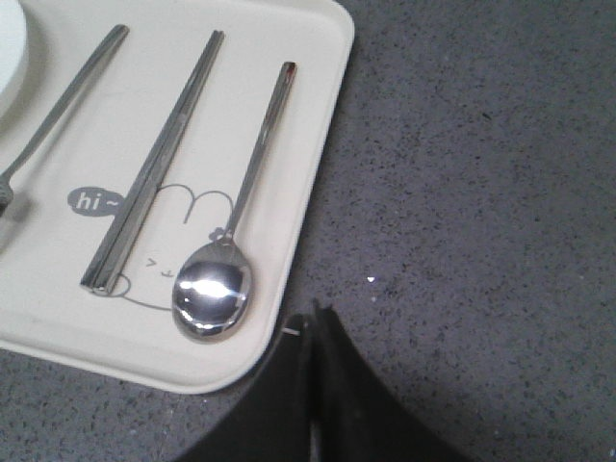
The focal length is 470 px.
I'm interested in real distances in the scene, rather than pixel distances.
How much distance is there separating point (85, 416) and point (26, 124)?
0.572 ft

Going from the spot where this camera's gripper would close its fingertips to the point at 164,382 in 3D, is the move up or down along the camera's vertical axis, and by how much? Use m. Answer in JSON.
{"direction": "down", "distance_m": 0.038}

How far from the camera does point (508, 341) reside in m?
0.225

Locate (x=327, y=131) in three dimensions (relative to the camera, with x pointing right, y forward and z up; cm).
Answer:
(1.3, 27.2, 5.1)

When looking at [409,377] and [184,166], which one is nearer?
[409,377]

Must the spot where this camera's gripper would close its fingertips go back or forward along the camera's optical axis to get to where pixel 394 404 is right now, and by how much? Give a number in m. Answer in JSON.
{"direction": "back", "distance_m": 0.042}

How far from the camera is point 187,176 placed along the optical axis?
0.268 meters

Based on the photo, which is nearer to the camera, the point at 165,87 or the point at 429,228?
the point at 429,228

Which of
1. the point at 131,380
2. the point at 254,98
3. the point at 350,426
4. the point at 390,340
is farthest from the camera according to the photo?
the point at 254,98

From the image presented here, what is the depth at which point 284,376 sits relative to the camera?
0.084 metres

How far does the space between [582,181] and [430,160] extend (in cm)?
8.6

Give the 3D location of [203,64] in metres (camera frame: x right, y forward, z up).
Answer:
(-0.066, 0.309, 0.101)

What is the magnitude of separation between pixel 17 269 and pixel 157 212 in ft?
0.235

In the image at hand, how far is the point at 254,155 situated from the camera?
0.275 metres

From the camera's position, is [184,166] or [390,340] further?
[184,166]

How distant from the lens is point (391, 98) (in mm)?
302

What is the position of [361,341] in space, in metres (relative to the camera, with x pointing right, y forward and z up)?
(0.027, 0.223, -0.057)

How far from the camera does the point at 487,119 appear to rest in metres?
0.295

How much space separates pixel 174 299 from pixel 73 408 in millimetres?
61

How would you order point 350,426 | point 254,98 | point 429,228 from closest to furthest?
1. point 350,426
2. point 429,228
3. point 254,98

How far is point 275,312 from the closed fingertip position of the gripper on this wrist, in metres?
0.100

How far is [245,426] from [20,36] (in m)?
0.309

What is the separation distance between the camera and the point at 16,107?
287 millimetres

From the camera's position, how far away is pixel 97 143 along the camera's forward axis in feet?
0.908

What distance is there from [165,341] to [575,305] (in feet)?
0.651

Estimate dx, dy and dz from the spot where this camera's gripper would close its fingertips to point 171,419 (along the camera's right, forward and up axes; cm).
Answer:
(-6.0, 8.8, -5.3)

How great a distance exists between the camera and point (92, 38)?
0.319m
